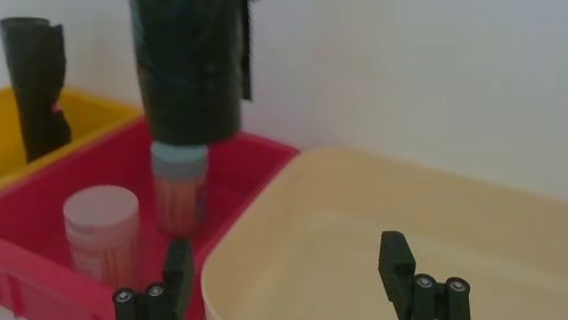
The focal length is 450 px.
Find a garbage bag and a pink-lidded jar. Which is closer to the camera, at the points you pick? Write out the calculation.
Garbage bag: at (33, 44), depth: about 41.9 cm
Pink-lidded jar: at (99, 213), depth: about 30.0 cm
Comparison: 30.0 < 41.9
Answer: pink-lidded jar
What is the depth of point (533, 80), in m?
0.360
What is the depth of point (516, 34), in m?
0.350
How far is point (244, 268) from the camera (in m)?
0.337
